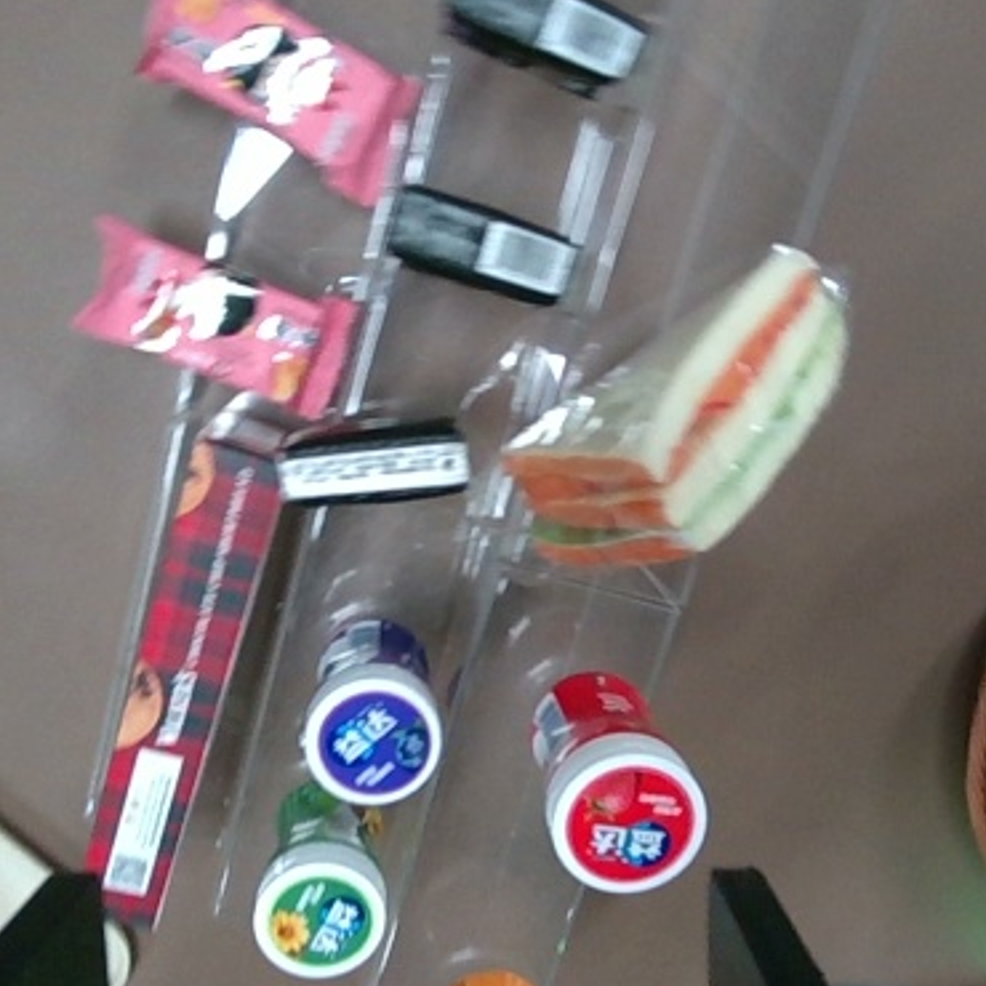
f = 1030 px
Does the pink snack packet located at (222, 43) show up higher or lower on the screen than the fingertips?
higher
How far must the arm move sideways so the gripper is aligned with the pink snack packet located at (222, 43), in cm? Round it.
left: 10
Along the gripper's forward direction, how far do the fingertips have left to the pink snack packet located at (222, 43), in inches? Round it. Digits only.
12
